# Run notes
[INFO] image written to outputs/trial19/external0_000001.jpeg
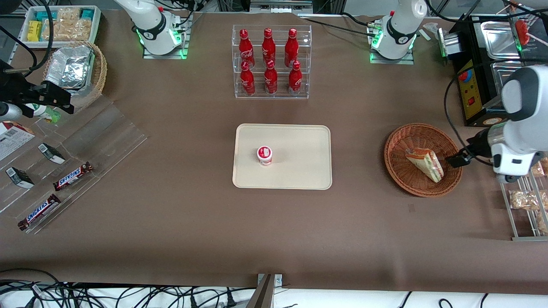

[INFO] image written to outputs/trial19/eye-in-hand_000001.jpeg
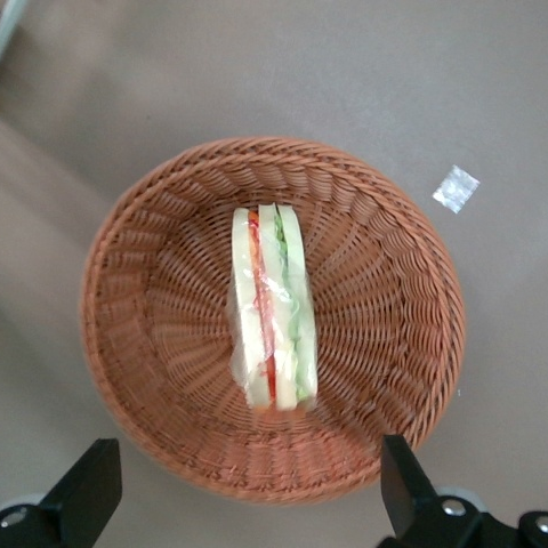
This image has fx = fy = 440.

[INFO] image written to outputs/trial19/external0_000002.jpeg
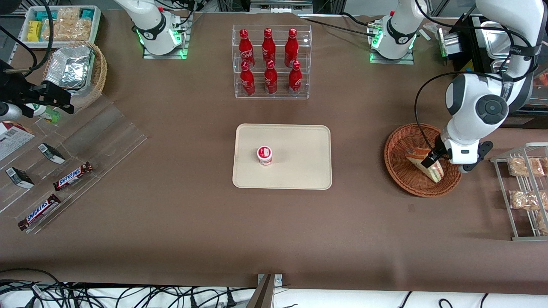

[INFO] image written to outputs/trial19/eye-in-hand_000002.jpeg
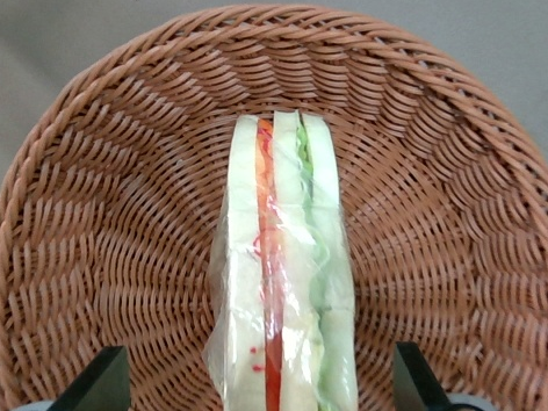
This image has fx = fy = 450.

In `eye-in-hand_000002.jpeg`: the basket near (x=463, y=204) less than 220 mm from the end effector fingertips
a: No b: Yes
b
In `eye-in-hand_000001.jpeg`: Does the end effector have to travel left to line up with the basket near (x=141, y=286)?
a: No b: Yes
b
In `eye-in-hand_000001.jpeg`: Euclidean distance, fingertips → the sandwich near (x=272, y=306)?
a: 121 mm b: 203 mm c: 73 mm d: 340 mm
a
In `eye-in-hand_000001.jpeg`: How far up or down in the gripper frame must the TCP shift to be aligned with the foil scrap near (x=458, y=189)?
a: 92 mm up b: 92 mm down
a
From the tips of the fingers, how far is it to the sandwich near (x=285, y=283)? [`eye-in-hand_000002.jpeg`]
21 mm
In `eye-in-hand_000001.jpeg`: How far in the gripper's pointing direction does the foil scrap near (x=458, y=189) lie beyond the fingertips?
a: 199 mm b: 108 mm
a
